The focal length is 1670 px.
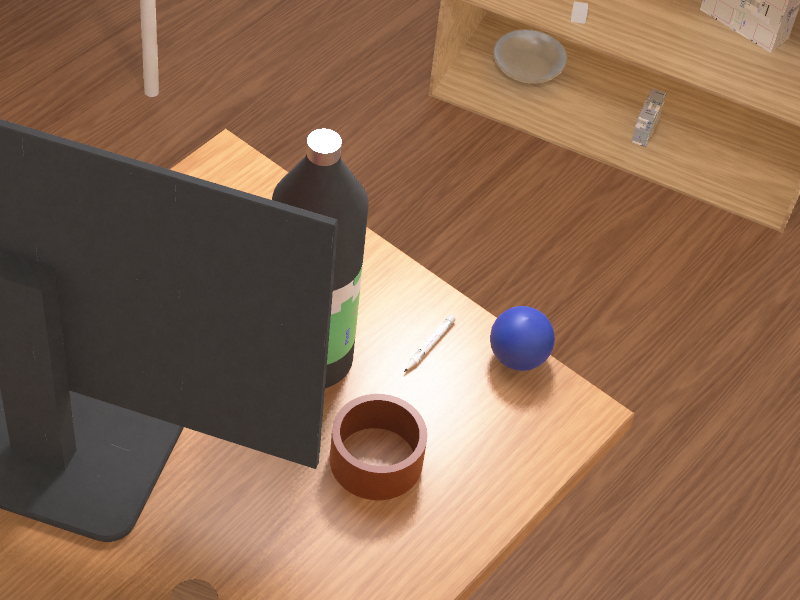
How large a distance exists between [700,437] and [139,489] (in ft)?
4.724

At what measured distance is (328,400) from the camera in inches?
65.65

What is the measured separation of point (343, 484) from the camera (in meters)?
1.601

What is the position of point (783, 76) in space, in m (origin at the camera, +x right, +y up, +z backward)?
(0.685, 0.399, -2.987)

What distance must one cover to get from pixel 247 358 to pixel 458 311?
15.92 inches

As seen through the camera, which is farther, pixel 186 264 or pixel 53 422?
pixel 53 422

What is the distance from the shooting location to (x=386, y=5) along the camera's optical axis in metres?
3.419

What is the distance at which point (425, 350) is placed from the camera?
1.707 meters

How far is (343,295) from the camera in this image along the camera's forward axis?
157.1 cm

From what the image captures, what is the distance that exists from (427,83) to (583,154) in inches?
13.51

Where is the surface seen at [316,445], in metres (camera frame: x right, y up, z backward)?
(-0.073, -0.127, -1.462)

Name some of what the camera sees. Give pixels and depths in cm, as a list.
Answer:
- ball [522,338]: 166.2 cm

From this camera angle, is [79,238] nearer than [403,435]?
Yes

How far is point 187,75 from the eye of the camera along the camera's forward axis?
10.641 ft

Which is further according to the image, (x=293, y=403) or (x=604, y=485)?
(x=604, y=485)

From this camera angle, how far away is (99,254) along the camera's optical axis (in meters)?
1.354

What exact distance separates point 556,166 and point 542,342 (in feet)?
5.050

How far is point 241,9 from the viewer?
337.5cm
